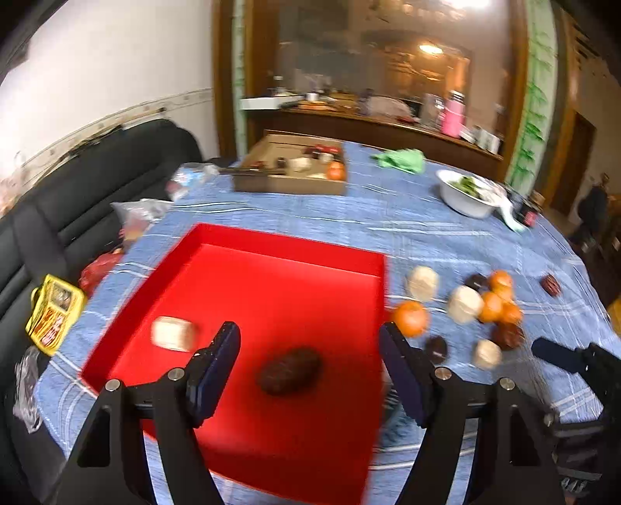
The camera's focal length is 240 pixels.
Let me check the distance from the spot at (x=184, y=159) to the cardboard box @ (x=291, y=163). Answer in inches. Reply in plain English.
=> That's roughly 34.5 inches.
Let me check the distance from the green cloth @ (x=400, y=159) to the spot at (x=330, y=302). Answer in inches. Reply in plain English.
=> That's roughly 19.3 inches.
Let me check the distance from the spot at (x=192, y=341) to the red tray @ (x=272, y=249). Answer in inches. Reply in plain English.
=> That's roughly 5.5 inches.
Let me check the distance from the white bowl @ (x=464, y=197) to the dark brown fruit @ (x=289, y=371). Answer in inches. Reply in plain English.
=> That's roughly 16.3 inches.
